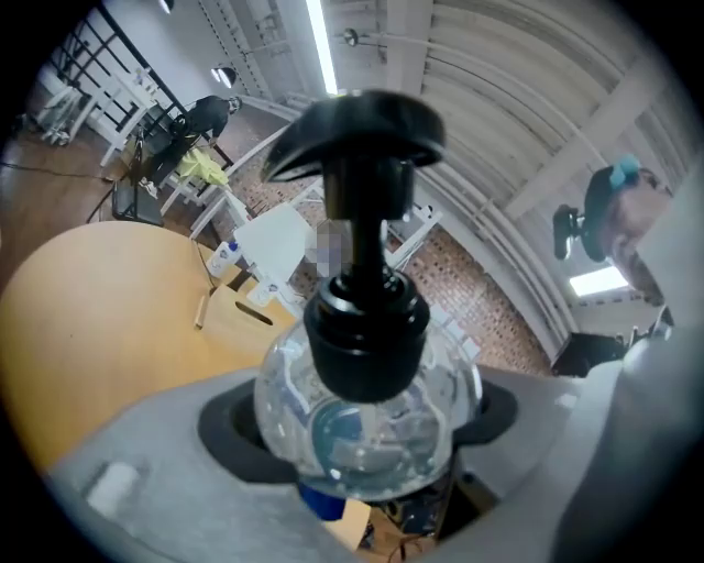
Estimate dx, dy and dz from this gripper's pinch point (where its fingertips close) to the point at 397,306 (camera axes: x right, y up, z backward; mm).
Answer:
(6, 44, 52)

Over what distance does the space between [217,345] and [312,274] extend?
150.3 cm

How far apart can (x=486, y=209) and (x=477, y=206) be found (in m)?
0.120

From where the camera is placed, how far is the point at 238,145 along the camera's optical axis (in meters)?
2.239

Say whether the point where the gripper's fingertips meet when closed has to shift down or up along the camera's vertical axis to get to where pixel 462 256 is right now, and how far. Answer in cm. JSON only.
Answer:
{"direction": "up", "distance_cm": 32.4}

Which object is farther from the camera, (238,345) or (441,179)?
(441,179)

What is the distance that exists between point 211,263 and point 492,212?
204.3 cm

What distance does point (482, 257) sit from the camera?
5.543 ft

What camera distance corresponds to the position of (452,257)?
1706 mm

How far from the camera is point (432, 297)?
1.646m

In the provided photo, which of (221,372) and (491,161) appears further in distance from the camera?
(491,161)

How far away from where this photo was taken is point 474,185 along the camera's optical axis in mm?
1555

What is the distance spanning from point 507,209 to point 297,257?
1.881 m

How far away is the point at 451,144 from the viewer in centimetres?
139.8

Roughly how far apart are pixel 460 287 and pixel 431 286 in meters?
0.337

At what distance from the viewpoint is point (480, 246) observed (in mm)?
1715

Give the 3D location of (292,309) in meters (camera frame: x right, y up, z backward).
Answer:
(-0.517, -0.226, -1.212)

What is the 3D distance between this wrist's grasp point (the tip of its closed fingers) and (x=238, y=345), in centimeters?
42.9

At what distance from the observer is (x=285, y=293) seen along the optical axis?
1.203 meters

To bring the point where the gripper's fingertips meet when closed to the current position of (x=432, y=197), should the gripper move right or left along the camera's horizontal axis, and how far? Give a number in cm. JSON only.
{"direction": "right", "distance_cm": 92.0}

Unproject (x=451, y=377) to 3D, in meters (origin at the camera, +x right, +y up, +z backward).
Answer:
(0.042, -0.045, -0.064)

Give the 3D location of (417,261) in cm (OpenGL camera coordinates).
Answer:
(62.7, 20.8, -172.1)

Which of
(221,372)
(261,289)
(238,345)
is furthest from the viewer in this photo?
(261,289)

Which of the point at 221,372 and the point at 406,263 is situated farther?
the point at 406,263

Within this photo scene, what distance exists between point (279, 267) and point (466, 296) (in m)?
1.850

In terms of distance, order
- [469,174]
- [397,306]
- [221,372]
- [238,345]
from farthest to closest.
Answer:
[469,174] → [238,345] → [221,372] → [397,306]

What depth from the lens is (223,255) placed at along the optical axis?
464mm
